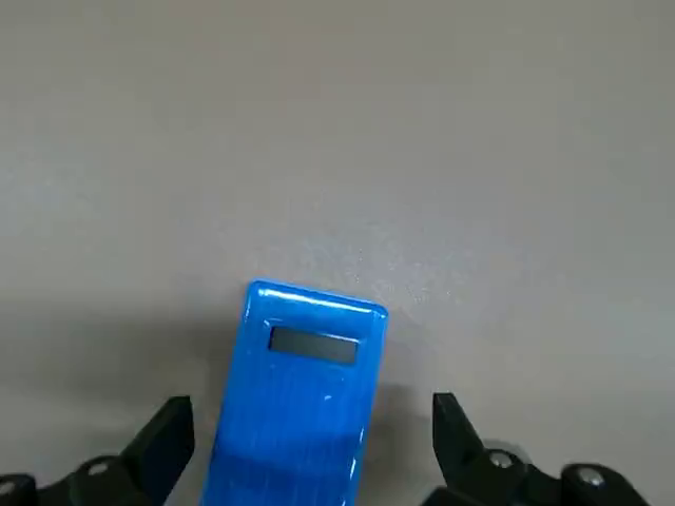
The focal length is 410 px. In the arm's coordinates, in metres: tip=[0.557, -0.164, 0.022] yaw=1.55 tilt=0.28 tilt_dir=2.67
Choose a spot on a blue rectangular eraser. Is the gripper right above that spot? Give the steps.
Blue rectangular eraser: at (302, 401)
Going straight down, the gripper lands at: (316, 397)
Offset right in the picture ≈ -0.006 m
Offset up in the picture ≈ 0.002 m
Picture right, in the arm's axes = (cos(yaw), sin(yaw)) = (cos(1.55), sin(1.55)) = (0.021, 1.000)
Picture up, in the arm's axes = (-sin(yaw), cos(yaw)) = (-1.000, 0.021)
Move = offset right × picture right + offset up × picture up = -0.006 × (0.021, 1.000) + 0.002 × (-1.000, 0.021) = (-0.002, -0.006) m
Goal = tip + move = (0.557, -0.164) + (-0.002, -0.006) = (0.555, -0.170) m
Distance to move = √((-0.002)² + (-0.006)²) = 0.006 m
Lined up (within 0.02 m)? 0.006 < 0.02, so yes
